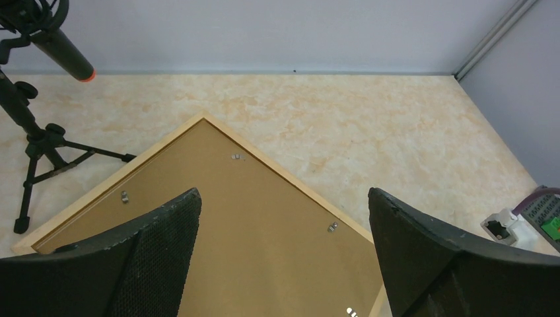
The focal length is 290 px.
**Question:** How much more forward travel do the fingers need to be level with the brown backing board at (x=275, y=267) (cm)? Round it. Answer in a sentence.
**Answer:** The fingertips would draw level with the brown backing board at (x=275, y=267) after a forward move of 7 centimeters.

**Question:** Is the brown backing board at (x=275, y=267) rightward of where the gripper currently is? (Y/N)
**Answer:** N

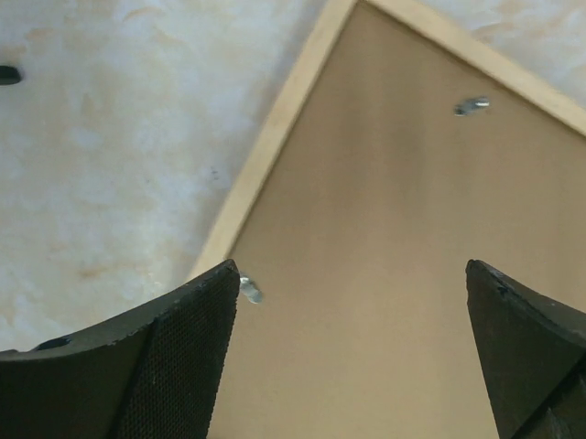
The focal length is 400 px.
**Question:** How much more forward travel do the fingers need to be level with the brown backing board at (x=409, y=189) (cm)? Round it. Answer in a sentence.
**Answer:** The fingertips would draw level with the brown backing board at (x=409, y=189) after a forward move of 10 centimeters.

**Question:** Is the brown backing board at (x=409, y=189) rightward of where the gripper currently is? (Y/N)
**Answer:** Y

